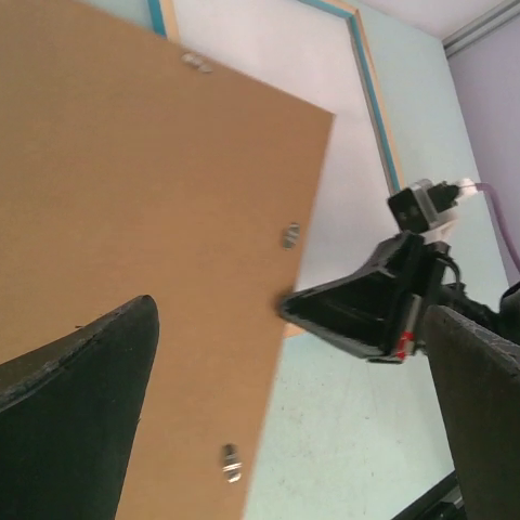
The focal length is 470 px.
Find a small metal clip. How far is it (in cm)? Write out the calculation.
Position in the image: (232, 460)
Endpoints: (232, 444), (232, 482)
Size in the image = 482 − 444 = 38 px
Actual size ≈ 2.3 cm
Distance = focal length × actual size / size in the image = 470 × 2.3 / 38 = 28.4 cm
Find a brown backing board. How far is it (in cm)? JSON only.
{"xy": [82, 176], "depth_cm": 31.3}
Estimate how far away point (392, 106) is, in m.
0.713
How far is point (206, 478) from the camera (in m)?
0.284
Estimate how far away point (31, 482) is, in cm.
8.1
